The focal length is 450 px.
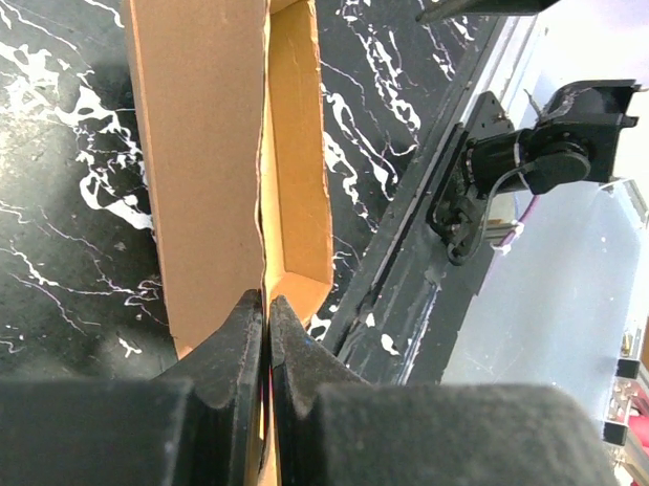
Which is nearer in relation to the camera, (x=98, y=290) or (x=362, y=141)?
(x=98, y=290)

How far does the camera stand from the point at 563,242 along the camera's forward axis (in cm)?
66.7

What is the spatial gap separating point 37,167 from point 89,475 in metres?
0.265

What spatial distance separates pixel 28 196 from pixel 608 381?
814 mm

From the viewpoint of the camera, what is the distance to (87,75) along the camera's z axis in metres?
0.262

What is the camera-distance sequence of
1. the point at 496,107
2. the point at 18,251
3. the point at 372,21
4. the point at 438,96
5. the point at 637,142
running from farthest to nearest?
the point at 496,107 > the point at 438,96 > the point at 372,21 > the point at 637,142 > the point at 18,251

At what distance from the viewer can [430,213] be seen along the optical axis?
0.471 metres

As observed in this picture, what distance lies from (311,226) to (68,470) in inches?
10.72

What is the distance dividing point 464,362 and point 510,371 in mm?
93

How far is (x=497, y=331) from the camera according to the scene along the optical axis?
0.542 m

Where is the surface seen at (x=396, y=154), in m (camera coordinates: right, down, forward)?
(0.068, -0.085, 0.447)

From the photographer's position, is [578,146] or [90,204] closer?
[90,204]

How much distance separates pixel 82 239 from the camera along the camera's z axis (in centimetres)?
25.4

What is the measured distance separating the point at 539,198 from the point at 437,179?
21.3cm

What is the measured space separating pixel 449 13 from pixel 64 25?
22.7cm

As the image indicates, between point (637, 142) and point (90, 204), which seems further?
point (637, 142)

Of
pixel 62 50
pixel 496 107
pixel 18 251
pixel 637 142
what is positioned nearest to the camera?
pixel 18 251

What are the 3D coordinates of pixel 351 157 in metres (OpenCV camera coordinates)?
(0.023, -0.075, 0.407)

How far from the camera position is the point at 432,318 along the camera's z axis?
46.4 cm

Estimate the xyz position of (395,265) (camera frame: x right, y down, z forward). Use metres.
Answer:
(0.066, 0.021, 0.440)

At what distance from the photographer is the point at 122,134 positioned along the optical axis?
273mm

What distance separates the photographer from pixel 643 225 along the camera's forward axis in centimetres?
88.3

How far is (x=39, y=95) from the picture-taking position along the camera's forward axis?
243 millimetres
